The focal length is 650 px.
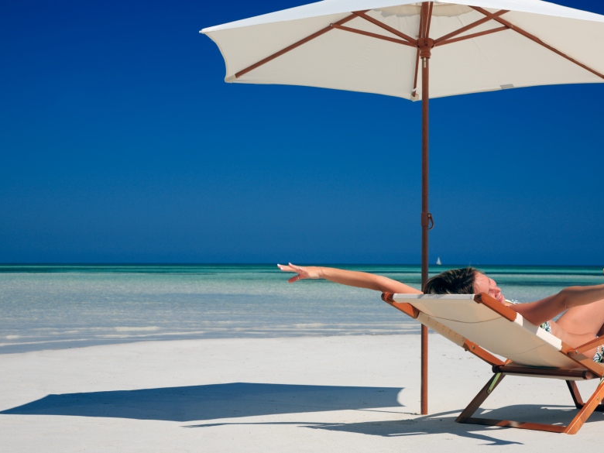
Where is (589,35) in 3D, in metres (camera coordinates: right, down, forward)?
(1.86, -1.24, 4.15)

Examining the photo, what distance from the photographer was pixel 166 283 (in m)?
28.9

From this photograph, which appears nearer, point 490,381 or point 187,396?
point 490,381

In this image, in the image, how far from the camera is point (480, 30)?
4.59 meters

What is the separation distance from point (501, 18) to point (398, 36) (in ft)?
2.25

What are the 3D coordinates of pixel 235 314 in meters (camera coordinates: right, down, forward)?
(-1.25, 1.68, 12.38)

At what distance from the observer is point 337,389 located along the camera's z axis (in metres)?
4.87

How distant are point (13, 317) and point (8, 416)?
826 cm

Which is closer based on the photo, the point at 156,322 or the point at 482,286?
the point at 482,286

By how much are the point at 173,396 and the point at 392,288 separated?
6.13 feet

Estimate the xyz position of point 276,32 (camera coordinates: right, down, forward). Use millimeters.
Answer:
(-167, -1292, 4332)

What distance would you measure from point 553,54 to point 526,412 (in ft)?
8.22

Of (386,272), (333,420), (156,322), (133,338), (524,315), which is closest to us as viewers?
(524,315)

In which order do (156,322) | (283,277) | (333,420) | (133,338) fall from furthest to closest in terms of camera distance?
(283,277) → (156,322) → (133,338) → (333,420)

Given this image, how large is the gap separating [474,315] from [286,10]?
198 cm

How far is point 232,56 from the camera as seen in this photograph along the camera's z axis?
14.7 ft

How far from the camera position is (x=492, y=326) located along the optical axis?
3.12 metres

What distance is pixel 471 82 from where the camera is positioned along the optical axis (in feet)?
17.0

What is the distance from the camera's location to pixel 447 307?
3.11 meters

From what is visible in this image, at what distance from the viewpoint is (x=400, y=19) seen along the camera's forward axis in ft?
14.5

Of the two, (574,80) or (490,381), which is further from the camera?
(574,80)

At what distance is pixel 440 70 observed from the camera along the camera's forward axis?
5083 millimetres

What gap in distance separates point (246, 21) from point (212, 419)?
2.30 meters
